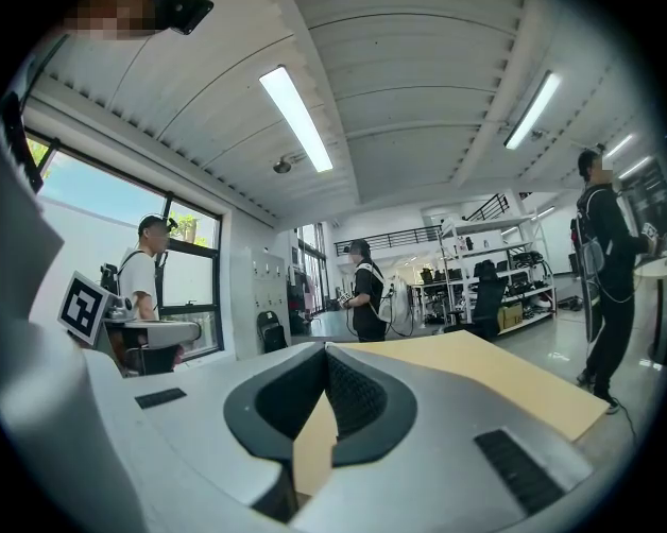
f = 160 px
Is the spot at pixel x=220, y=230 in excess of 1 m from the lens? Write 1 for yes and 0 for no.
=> 1
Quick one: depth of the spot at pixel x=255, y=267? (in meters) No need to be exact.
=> 2.07 m.
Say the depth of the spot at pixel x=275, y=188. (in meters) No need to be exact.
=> 2.35 m.
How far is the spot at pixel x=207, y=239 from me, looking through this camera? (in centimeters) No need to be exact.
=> 213 cm.
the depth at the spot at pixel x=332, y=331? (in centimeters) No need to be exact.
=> 319 cm.
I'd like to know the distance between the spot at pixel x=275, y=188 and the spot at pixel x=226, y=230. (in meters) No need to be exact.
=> 1.03 m.
